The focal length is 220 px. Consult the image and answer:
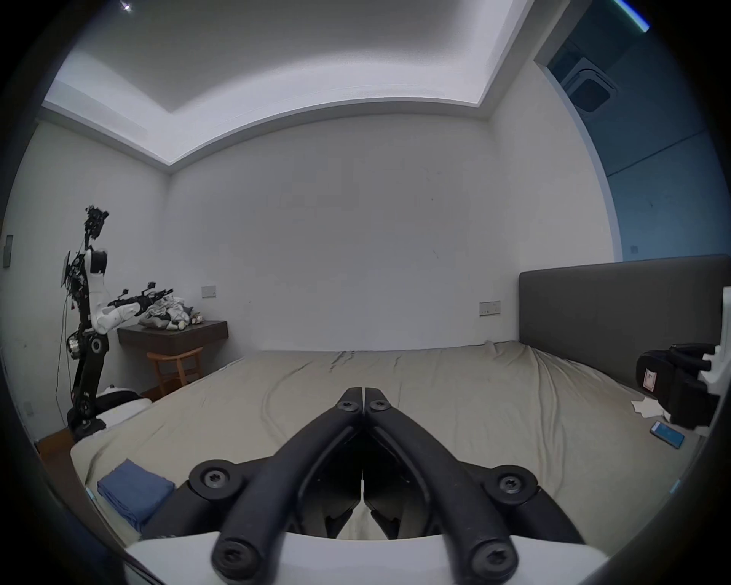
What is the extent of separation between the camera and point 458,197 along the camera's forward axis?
1.35 metres

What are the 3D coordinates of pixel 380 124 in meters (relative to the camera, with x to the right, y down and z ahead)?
(0.112, -1.327, 1.367)

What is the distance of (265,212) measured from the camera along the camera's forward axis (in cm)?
144.7

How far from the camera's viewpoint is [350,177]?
1399 millimetres

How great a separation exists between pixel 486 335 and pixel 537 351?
40.1 cm

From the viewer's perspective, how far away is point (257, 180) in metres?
1.44

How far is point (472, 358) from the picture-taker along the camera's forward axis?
44.34 inches

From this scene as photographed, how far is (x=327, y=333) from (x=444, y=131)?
1803mm

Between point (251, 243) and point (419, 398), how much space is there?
4.936 feet

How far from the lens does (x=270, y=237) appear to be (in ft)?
4.76

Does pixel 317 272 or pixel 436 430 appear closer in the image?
pixel 436 430

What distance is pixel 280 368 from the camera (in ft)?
3.73

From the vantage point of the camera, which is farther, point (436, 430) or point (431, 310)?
point (431, 310)

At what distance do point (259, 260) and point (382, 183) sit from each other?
1.04m

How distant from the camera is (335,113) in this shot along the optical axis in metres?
1.32

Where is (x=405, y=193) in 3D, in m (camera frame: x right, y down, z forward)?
(0.274, -0.689, 1.378)

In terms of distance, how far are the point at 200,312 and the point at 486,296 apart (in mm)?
2194

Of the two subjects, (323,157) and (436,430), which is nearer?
(436,430)

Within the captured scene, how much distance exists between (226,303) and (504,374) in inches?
75.11

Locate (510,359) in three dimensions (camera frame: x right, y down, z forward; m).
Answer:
(0.811, 0.369, 1.005)

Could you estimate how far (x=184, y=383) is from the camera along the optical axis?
95.8 centimetres
